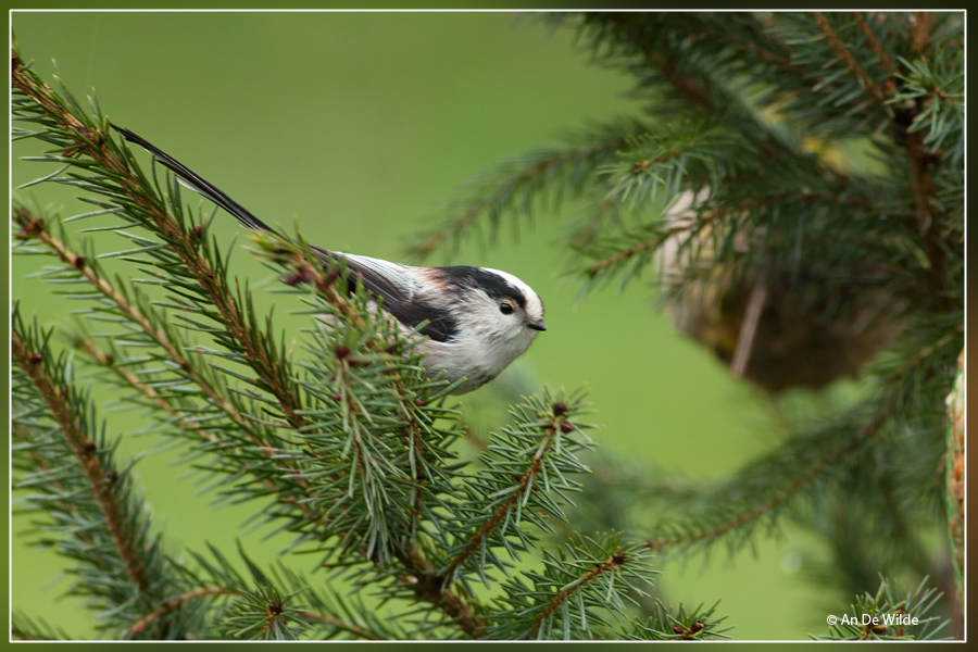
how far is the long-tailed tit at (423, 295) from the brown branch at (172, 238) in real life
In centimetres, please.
7.5 cm
